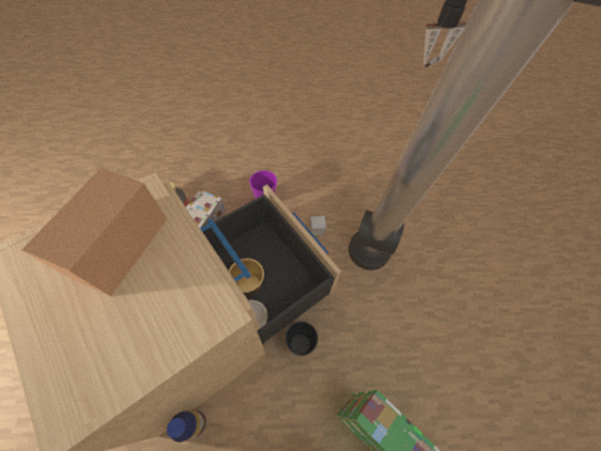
Comparing how far the box at (100, 231) and the cup at (301, 338) are from the camera, the farther is the cup.
Comparing how far the bottle at (186, 426) and the spot at pixel (572, 101) are from the camera, the farther is the spot at pixel (572, 101).
Comparing how far the spot at pixel (134, 301) and the spot at pixel (259, 299) are from the camera, the farther is the spot at pixel (259, 299).
Comparing how far the spot at pixel (578, 236) and the spot at pixel (216, 300) are from the camera, the farther is the spot at pixel (578, 236).
Comparing how far the spot at pixel (130, 448) and the spot at pixel (205, 172) are from the camera, the farther is the spot at pixel (205, 172).
